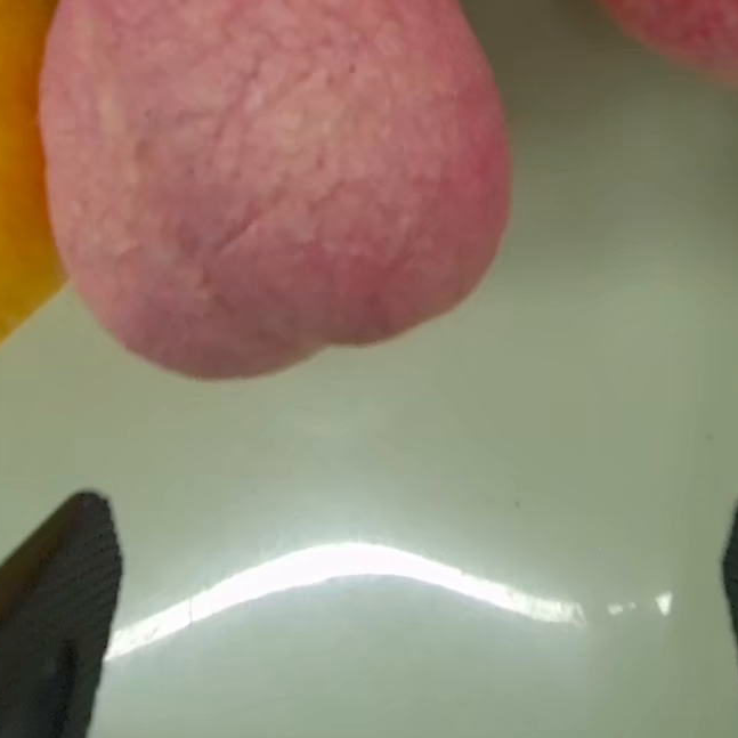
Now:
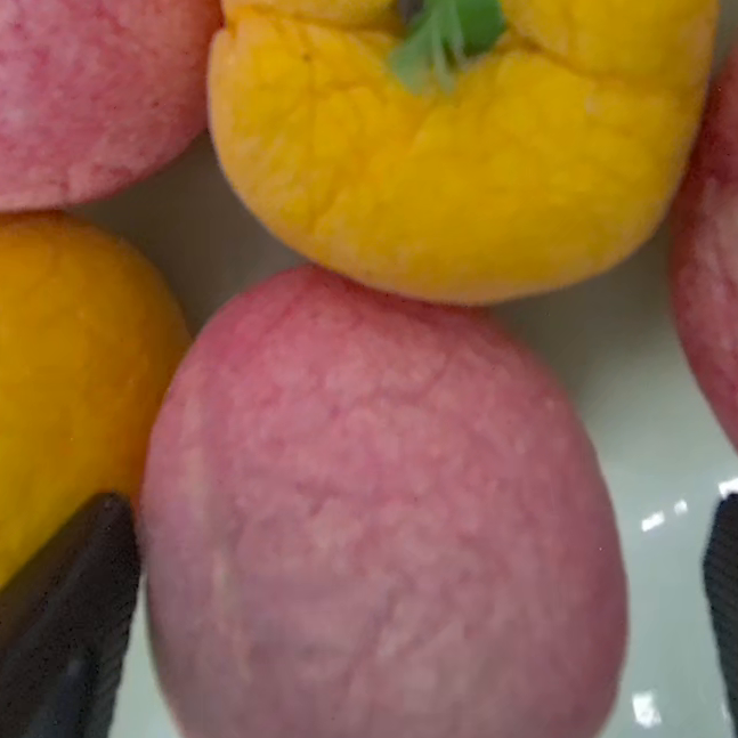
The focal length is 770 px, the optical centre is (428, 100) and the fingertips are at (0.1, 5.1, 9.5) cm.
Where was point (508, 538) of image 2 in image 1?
[371, 19]
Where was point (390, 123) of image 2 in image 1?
out of view
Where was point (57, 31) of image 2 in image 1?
out of view
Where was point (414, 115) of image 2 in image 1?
out of view
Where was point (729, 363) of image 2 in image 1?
out of view
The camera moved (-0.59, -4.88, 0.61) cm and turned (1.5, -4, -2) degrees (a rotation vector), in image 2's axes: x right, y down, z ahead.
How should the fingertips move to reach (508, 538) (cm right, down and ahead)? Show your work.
Match in image 1: (371, 19)
Lens distortion: small
Corrected for the turn = (371, 19) rotated by (-1.5, 4, 2) degrees = (427, 39)
Disparity in y = 39 − 538 = -499 px
Pixels from centre = 39 − 100 = -61 px
Depth = (focal length × move down − pixels from centre × move ahead) / disparity = (770 × (-4.88) − (-61) × 0.61) / (-499) = (-3757.6 − (-37.21)) / (-499) = -3720.39 / (-499) = 7.5 cm
Right of the camera ≈ 0.8 cm
Down from the camera ≈ 4.0 cm
Offset = (right, down, depth) − fingertips = (0.8, 4.0, 7.5) − (0.1, 5.1, 9.5) = (0.7, -1.1, -2.0) cm
Between the fingers? no
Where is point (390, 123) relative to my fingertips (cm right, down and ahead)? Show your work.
Match in image 1: out of view, so can't triangulate
Estimated depth ≈ 7.7 cm
Right of the camera = (x − centre x) × depth / focal length = (390 − 428) × 7.7 / 770 = -0.4 cm
Down from the camera = (y − centre y) × depth / focal length = (123 − 100) × 7.7 / 770 = 0.2 cm
Offset = (right, down, depth) − fingertips = (-0.4, 0.2, 7.7) − (0.1, 5.1, 9.5) = (-0.5, -4.9, -1.8) cm
Between the fingers? no
